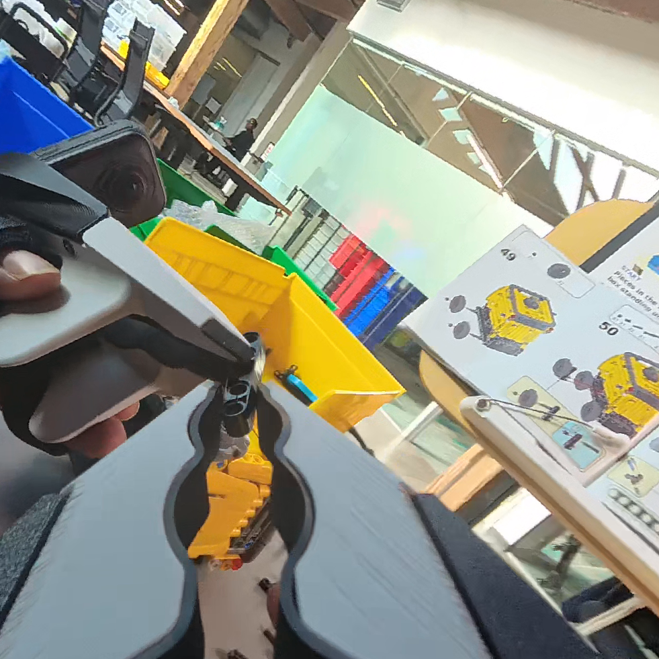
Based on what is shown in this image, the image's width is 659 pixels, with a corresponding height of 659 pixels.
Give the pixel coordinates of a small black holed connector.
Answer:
(235, 403)

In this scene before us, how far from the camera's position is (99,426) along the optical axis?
17.7 cm

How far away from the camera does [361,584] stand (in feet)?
0.240

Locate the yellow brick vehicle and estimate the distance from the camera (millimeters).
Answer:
[230,506], 261 millimeters

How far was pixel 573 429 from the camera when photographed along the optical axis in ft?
1.321

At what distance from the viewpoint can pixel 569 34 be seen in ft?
16.387

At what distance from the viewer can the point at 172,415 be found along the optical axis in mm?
112

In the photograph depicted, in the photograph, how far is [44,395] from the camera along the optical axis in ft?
0.578
